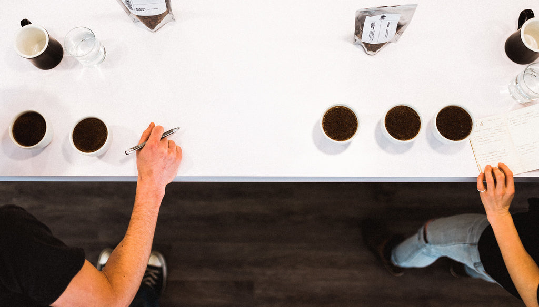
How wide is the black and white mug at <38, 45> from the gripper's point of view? 7.3cm
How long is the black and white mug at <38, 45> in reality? 11.6cm
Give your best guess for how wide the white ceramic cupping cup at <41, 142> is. 9.5cm
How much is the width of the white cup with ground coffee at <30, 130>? 9.4cm
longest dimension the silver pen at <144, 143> 13.0cm
